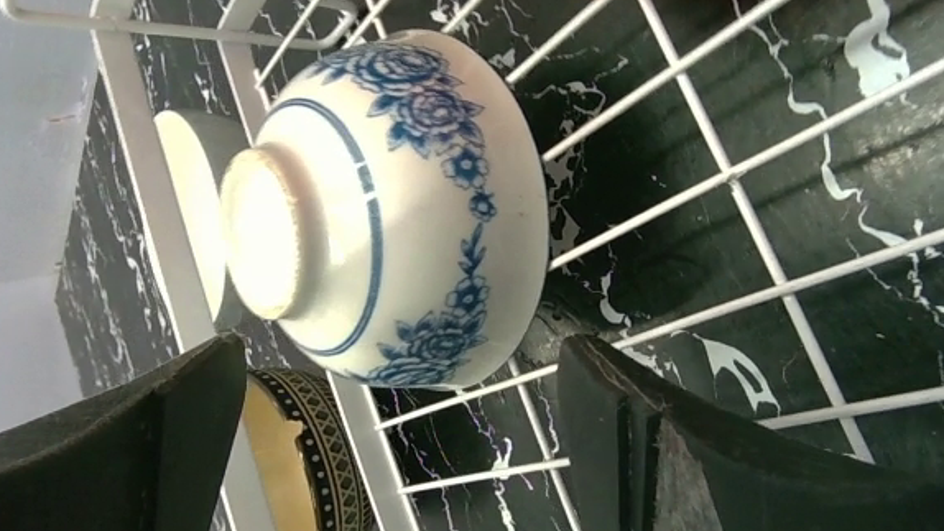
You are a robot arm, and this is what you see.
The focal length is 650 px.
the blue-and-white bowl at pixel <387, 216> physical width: 9 cm.
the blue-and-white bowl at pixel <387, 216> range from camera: 16 cm.
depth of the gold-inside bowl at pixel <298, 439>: 28 cm.
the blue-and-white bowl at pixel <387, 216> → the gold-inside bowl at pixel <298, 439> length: 16 cm.
